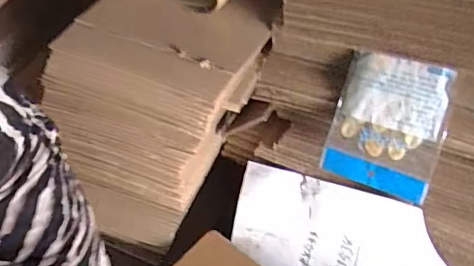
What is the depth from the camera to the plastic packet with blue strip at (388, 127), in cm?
63.9
